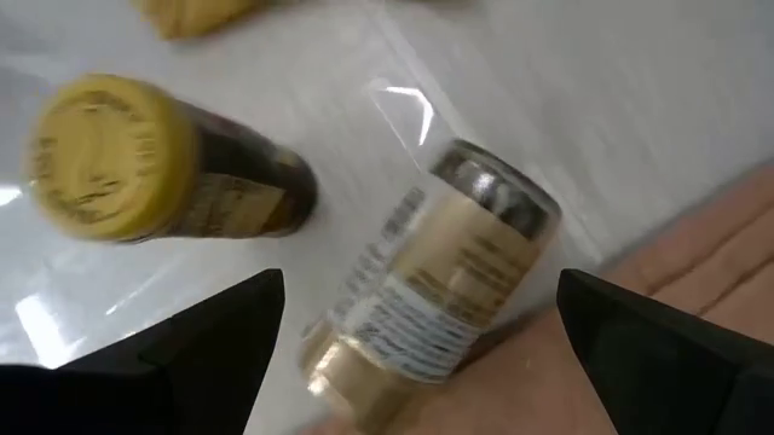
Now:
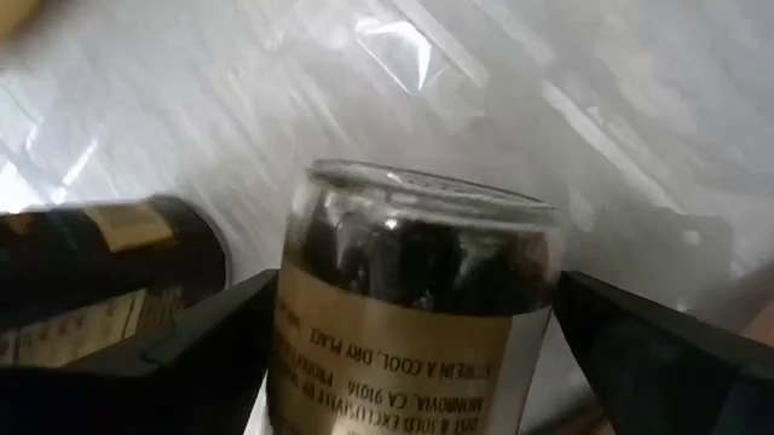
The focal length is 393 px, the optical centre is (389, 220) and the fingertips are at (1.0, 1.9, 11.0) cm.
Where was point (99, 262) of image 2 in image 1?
[270, 164]
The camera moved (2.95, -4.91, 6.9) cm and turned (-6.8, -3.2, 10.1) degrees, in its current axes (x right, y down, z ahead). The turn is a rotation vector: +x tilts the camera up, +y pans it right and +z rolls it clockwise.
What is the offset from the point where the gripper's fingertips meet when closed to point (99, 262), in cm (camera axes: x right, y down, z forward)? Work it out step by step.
In image 1: (270, 164)
Lens distortion: small
With the camera's turn undone = (270, 164) rotated by (6.8, 3.2, -10.1) degrees = (279, 137)
Parallax in x = 279 - 99 = 180 px
Pixels from centre = 279 - 389 = -110 px
Depth = (focal length × move right - pixels from centre × move ahead) / parallax = (393 × 2.95 - (-110) × 6.9) / 180 = (1159.35 - (-759)) / 180 = 1918.35 / 180 = 10.7 cm
Right of the camera = (x - centre x) × depth / focal length = (99 - 389) × 10.7 / 393 = -7.9 cm
Down from the camera = (y - centre y) × depth / focal length = (262 - 220) × 10.7 / 393 = 1.1 cm
From the fingertips = (right, down, depth) - fingertips = (-7.9, 1.1, 10.7) - (1.0, 1.9, 11.0) = (-8.9, -0.8, -0.3) cm
Between the fingers? no
